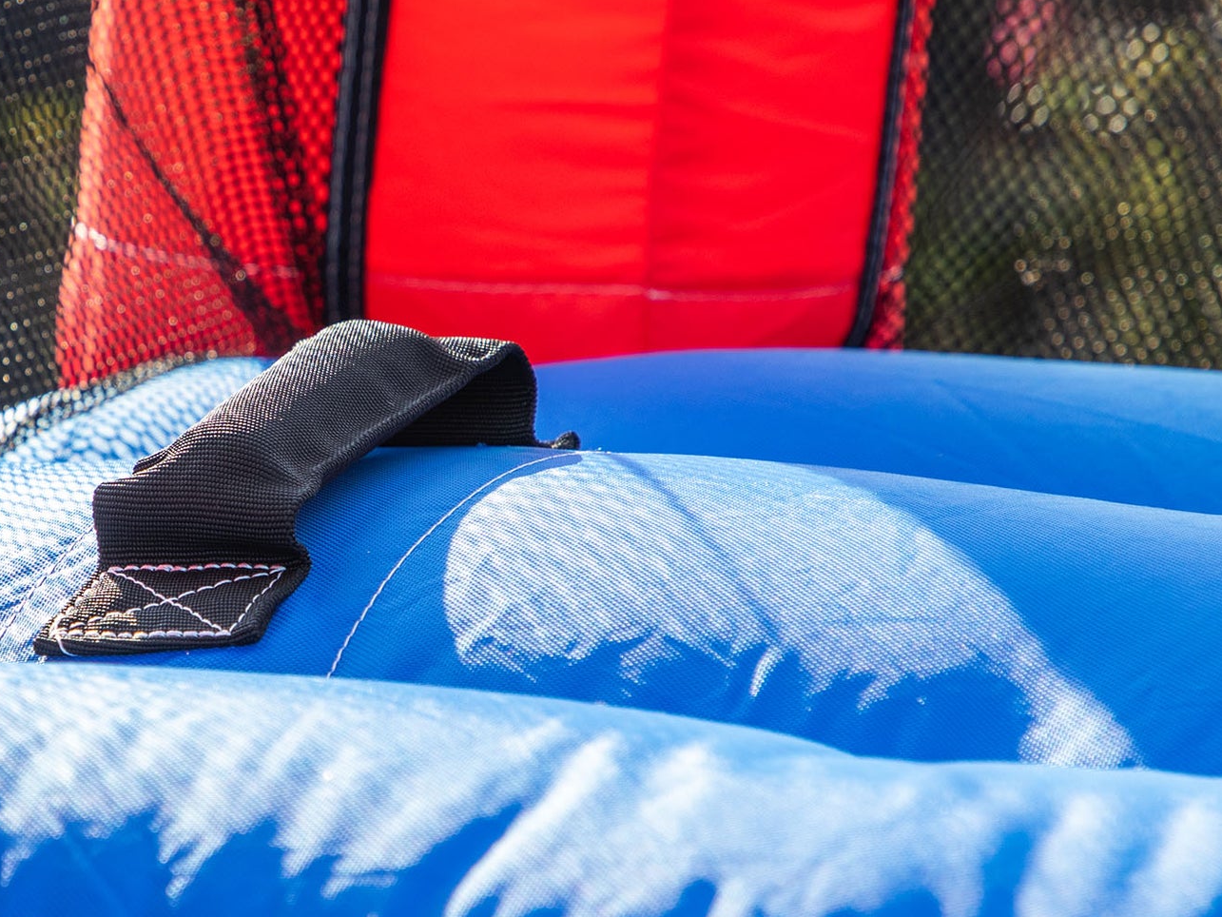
(1) Let's figure out how wide the stitched strap anchor seen at x=262, y=477 is. Give it in centimeters.
Solution: roughly 4.9 cm
(2) What's the distance from my viewpoint to the stitched strap anchor seen at x=262, y=477 (centimeters)?
Solution: 79.7 cm, roughly.
